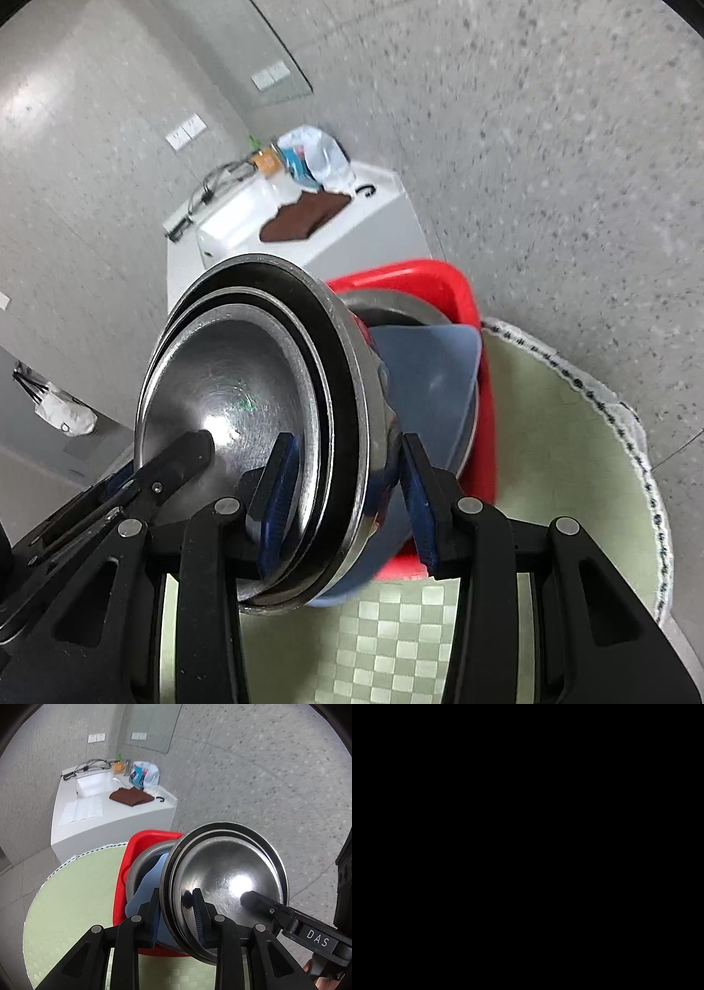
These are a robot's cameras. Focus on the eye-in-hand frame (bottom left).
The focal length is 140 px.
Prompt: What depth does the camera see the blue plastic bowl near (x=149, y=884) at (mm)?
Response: Close to 186 mm.

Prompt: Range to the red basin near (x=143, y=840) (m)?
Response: Around 0.276 m.

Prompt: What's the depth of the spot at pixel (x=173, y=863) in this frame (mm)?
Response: About 123 mm from the camera.

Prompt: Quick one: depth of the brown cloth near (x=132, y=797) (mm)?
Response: The brown cloth near (x=132, y=797) sits about 616 mm away.

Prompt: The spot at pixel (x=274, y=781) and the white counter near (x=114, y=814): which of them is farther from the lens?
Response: The farther one is the white counter near (x=114, y=814).

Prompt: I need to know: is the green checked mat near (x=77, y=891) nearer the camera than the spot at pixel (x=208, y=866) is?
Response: No

